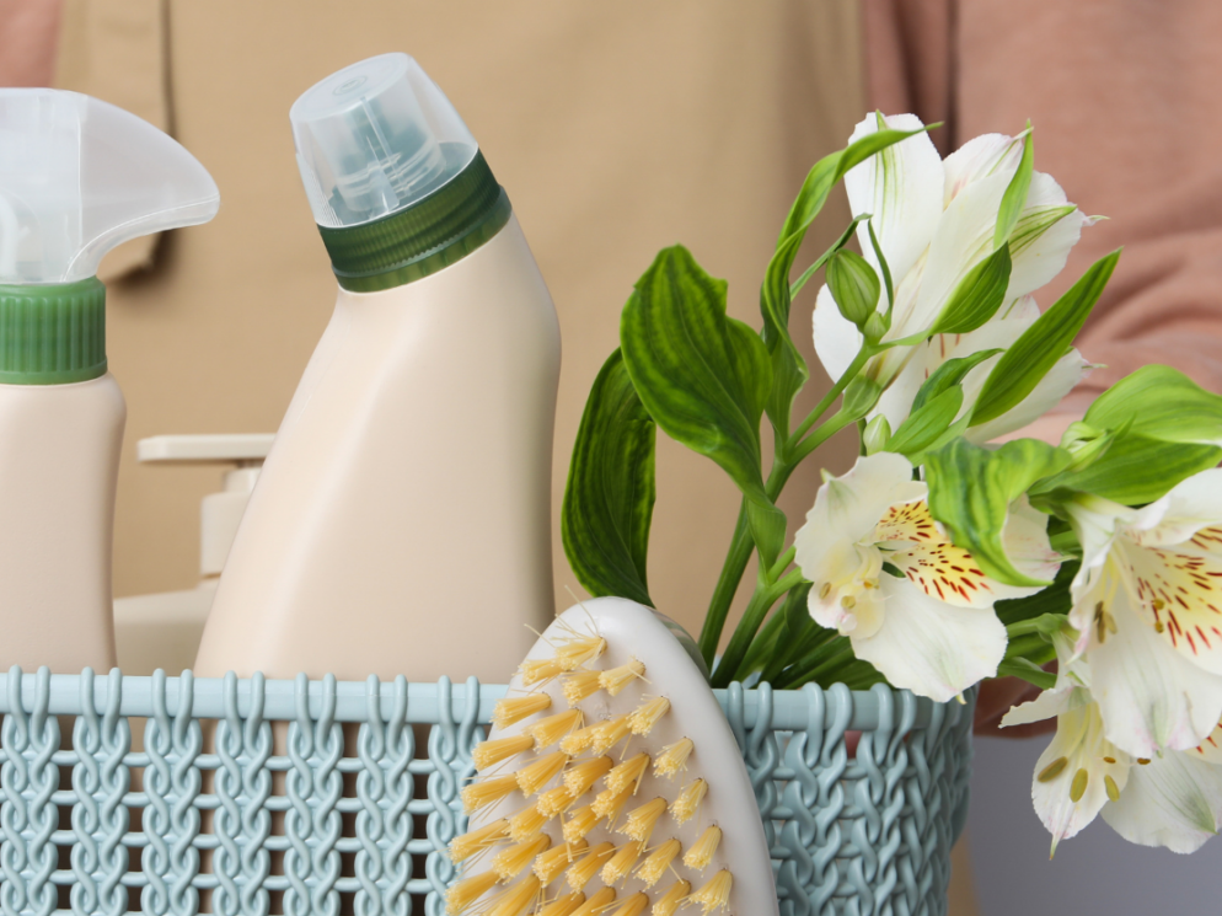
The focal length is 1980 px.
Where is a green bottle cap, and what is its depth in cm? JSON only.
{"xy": [419, 232], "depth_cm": 43.9}
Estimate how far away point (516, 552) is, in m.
0.453
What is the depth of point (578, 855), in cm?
41.2
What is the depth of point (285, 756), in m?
0.427
